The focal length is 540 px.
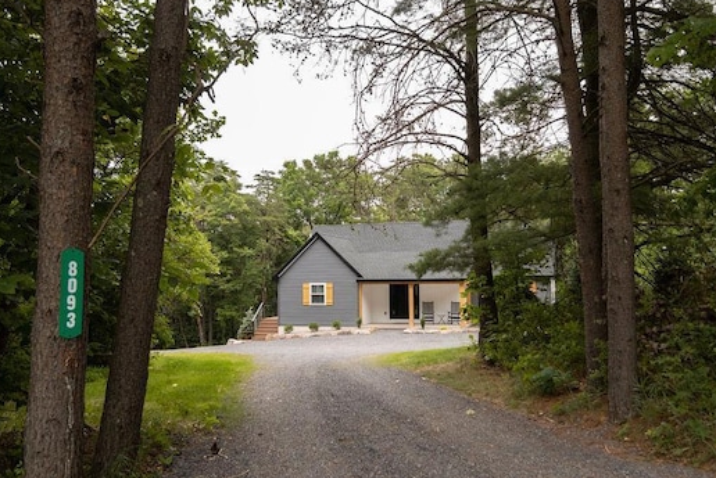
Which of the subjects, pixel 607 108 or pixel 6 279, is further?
pixel 607 108

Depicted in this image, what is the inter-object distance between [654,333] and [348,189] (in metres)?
4.93

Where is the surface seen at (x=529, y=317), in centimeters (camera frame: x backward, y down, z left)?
(-892, 131, -285)

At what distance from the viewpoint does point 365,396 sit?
7.57 meters

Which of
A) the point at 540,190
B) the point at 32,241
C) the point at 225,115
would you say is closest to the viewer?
the point at 32,241

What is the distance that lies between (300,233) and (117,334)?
1167 inches

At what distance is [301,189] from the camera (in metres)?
35.8

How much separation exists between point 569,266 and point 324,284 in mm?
15851

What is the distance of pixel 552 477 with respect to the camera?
13.7ft

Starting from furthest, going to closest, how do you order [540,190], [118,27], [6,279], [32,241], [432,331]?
[432,331]
[540,190]
[118,27]
[32,241]
[6,279]

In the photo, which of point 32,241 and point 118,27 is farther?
point 118,27

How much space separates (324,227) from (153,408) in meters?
20.4

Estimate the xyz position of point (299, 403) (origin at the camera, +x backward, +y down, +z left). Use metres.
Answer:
(-7.23, 2.22, 0.79)

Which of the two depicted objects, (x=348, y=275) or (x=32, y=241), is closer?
(x=32, y=241)

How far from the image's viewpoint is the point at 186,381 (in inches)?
355

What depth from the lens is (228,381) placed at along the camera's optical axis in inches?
363

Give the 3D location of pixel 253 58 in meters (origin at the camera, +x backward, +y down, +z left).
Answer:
(-5.42, -1.83, 1.07)

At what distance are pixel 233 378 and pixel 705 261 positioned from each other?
25.1ft

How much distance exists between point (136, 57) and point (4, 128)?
155cm

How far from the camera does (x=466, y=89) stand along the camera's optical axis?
388 inches

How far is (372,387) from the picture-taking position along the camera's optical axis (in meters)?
8.38

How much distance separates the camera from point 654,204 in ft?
23.4

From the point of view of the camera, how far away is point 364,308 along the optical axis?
25.5 m
